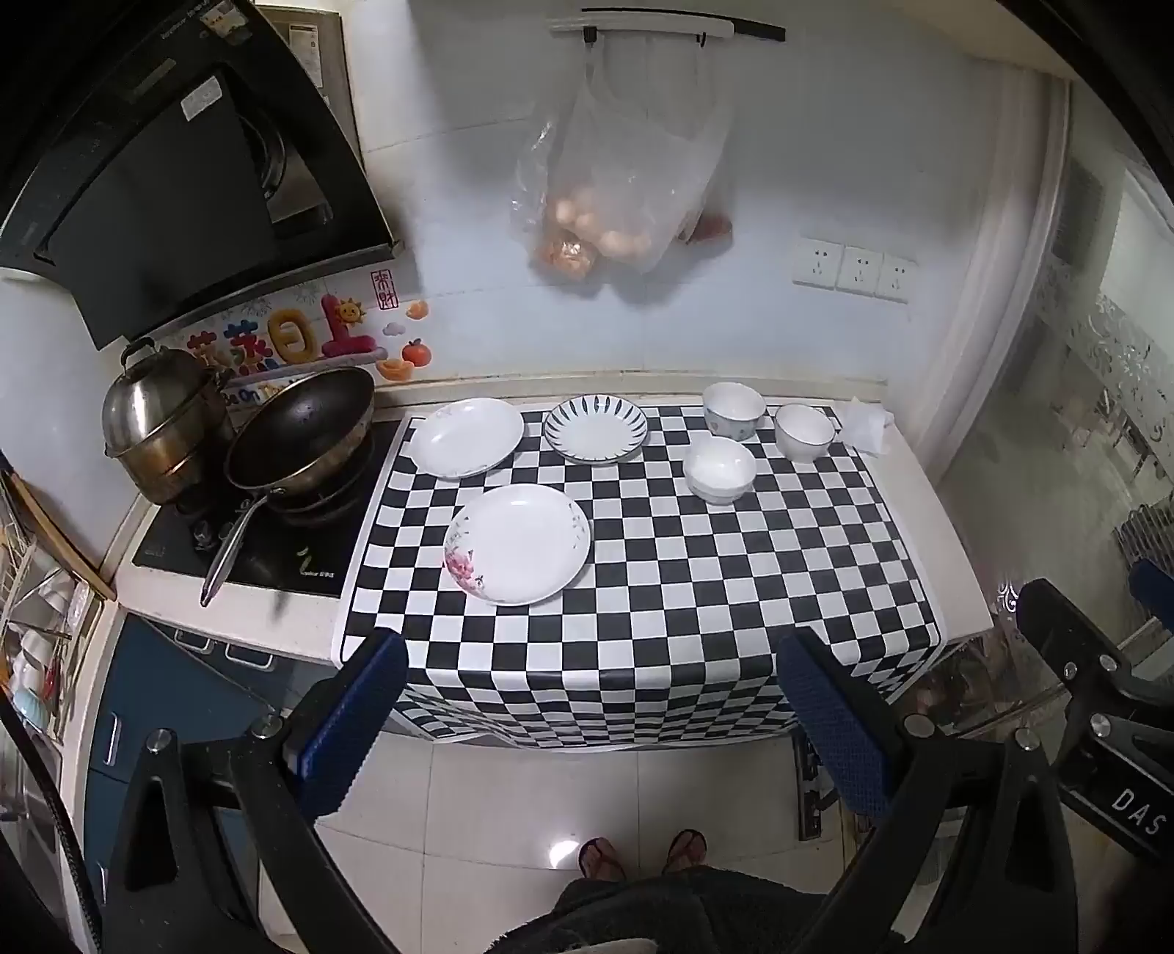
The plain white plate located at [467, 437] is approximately 21 centimetres in width.
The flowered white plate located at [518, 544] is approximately 20 centimetres in width.
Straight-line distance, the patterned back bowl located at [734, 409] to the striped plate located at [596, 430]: 24 centimetres.
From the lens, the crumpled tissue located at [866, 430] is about 71 centimetres away.
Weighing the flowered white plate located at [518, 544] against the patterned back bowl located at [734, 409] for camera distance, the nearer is the flowered white plate.
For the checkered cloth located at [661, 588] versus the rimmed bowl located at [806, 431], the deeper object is the rimmed bowl.
